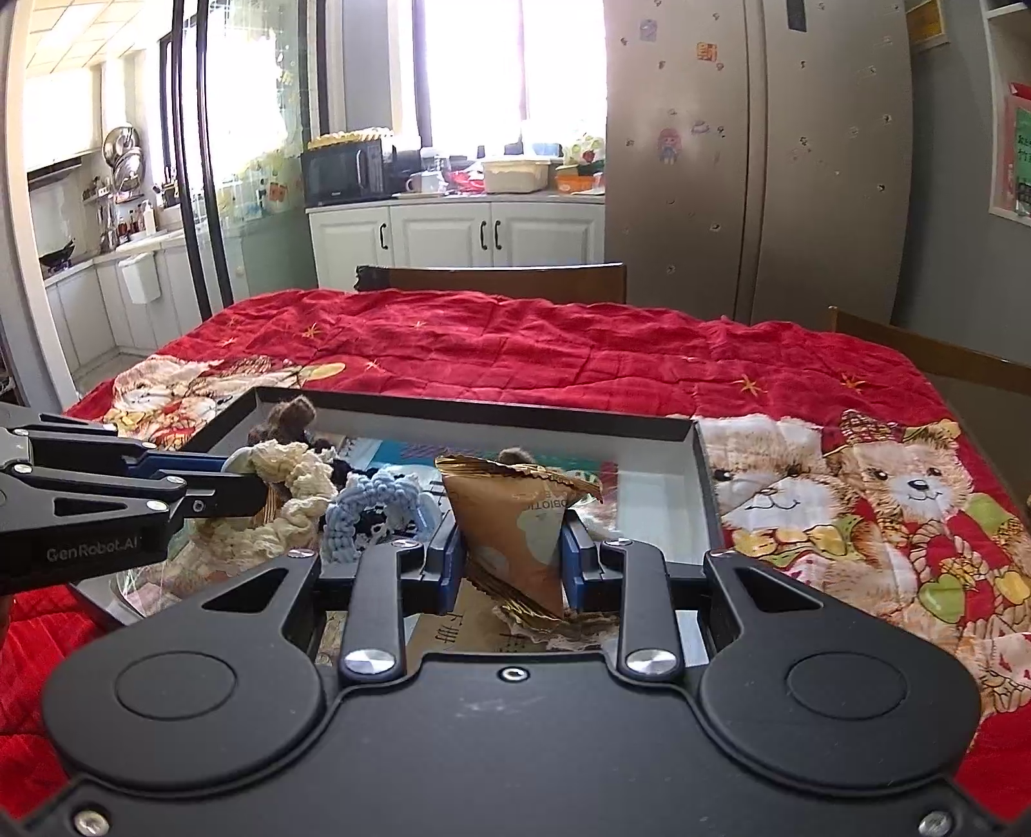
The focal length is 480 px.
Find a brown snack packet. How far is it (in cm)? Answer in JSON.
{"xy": [510, 510], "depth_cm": 12.5}
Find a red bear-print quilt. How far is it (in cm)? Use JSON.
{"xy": [846, 478], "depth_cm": 27.0}
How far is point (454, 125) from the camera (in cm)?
200.1
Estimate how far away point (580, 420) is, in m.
0.289
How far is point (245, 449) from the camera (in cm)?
18.5
